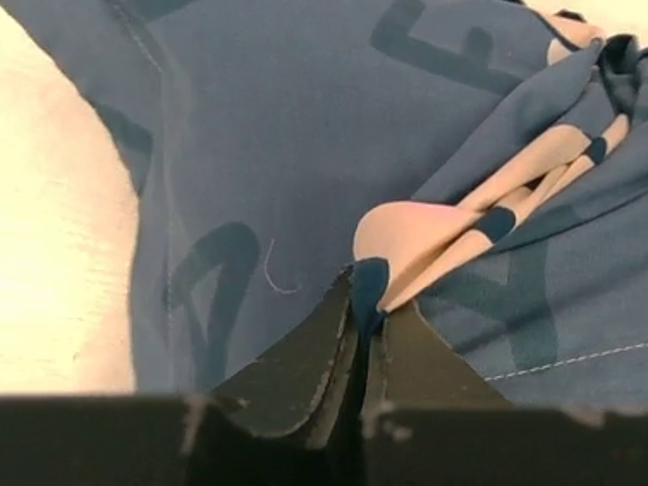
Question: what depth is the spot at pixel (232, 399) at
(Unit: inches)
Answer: about 3.1 inches

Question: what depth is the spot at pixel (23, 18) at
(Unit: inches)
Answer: about 11.6 inches

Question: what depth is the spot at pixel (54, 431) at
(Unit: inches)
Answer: about 1.4 inches

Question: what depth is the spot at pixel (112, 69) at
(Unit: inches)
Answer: about 11.4 inches

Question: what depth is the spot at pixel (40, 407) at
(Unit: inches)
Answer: about 1.4 inches

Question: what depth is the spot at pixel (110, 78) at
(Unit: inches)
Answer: about 11.5 inches

